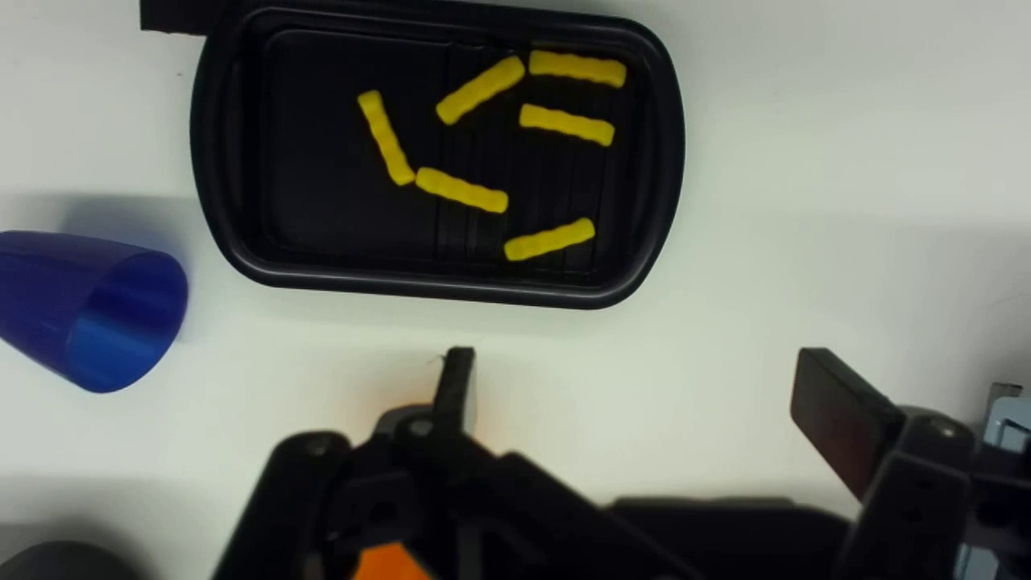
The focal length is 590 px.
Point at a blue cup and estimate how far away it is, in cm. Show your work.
Location: (80, 305)
Endpoints: (76, 384), (98, 238)
Apparent size = √((98 - 76)² + (384 - 238)²) = 148 px
True size ≈ 7.4 cm
Distance = focal length × true size / apparent size = 590 × 7.4 / 148 = 29.5 cm
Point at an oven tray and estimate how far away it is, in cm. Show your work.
Location: (321, 217)
Endpoints: (190, 130), (683, 167)
Apparent size = √((683 - 190)² + (167 - 130)²) = 494 px
True size ≈ 26.2 cm
Distance = focal length × true size / apparent size = 590 × 26.2 / 494 = 31.3 cm
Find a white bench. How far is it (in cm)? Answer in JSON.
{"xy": [765, 200], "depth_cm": 35.6}
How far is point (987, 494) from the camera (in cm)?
11.1
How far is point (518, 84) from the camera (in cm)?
33.5
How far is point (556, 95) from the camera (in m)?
0.337
